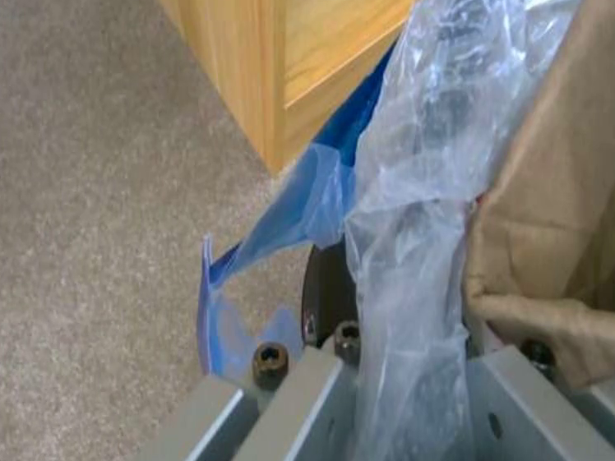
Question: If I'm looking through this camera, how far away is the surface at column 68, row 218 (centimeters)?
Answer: 48.2 cm

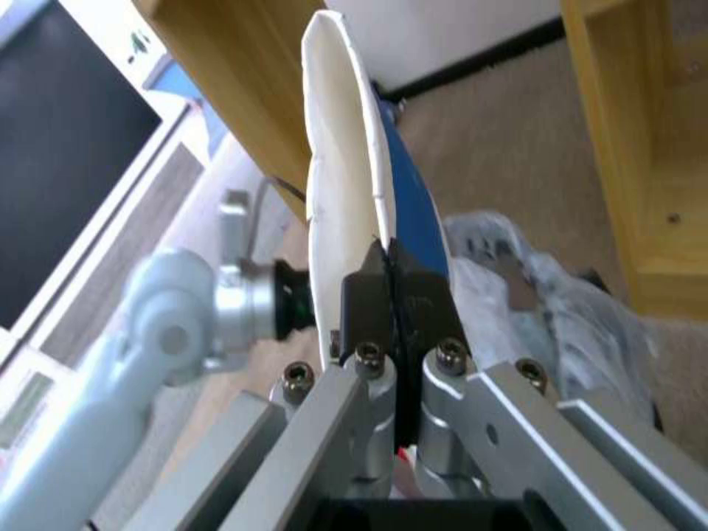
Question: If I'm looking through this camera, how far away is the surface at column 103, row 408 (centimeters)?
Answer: 30.7 cm

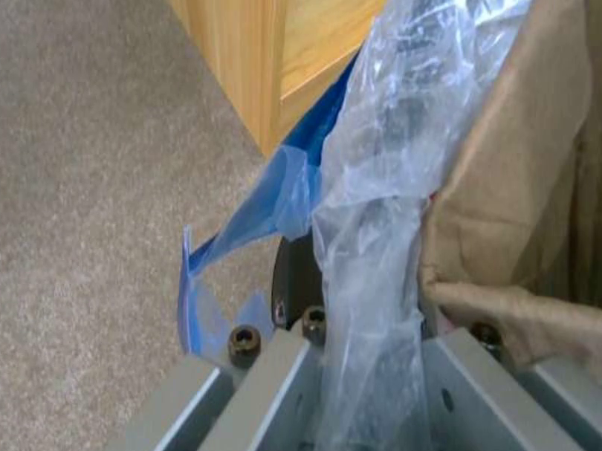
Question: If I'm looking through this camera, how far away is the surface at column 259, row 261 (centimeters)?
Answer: 46.5 cm

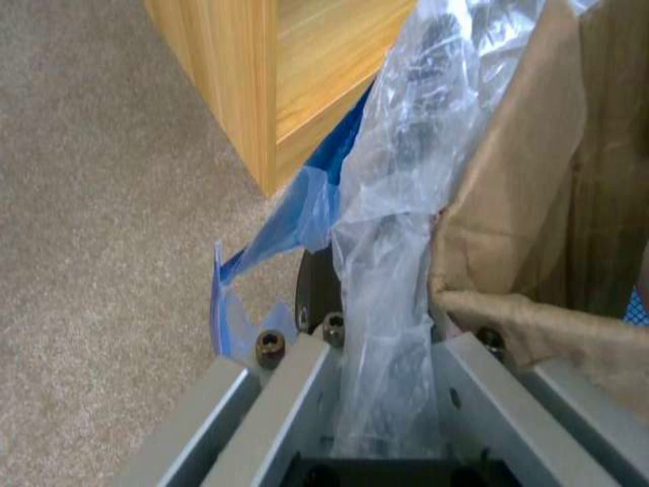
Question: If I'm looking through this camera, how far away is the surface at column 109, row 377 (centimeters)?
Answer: 40.4 cm

